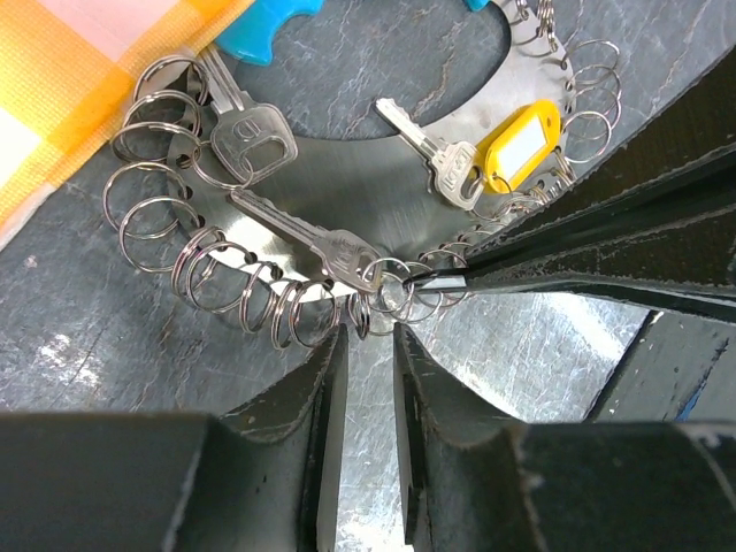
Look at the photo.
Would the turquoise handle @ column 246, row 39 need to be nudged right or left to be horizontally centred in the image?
right
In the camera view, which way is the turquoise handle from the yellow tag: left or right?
left
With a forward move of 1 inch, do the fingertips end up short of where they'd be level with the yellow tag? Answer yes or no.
Yes.
